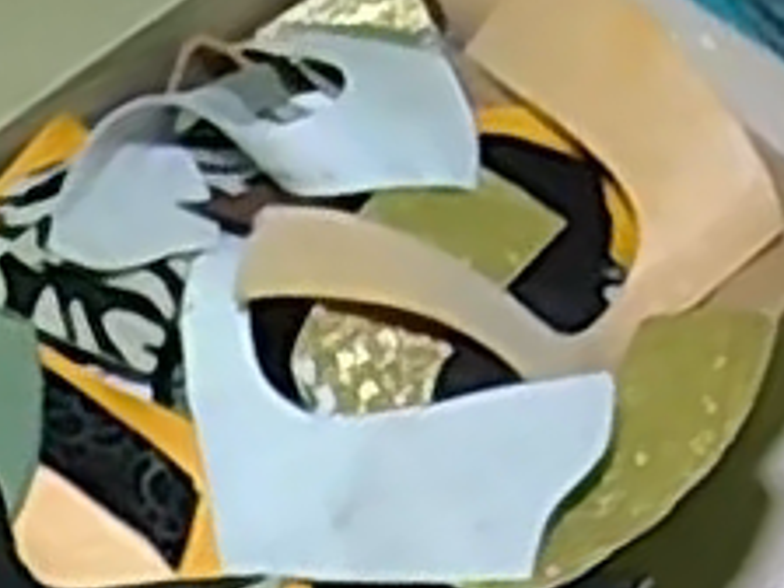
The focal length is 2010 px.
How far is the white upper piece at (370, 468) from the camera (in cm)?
54.0
